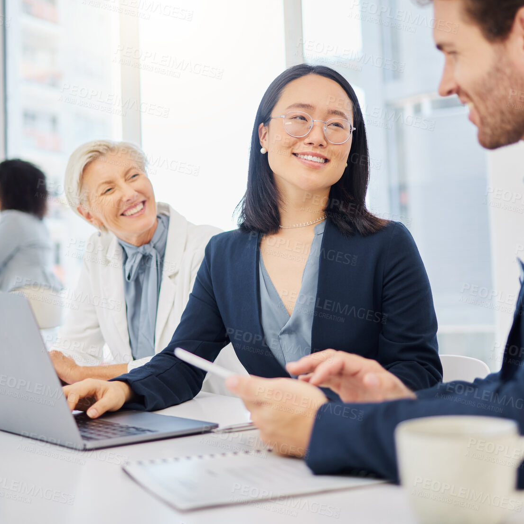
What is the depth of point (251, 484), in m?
0.703
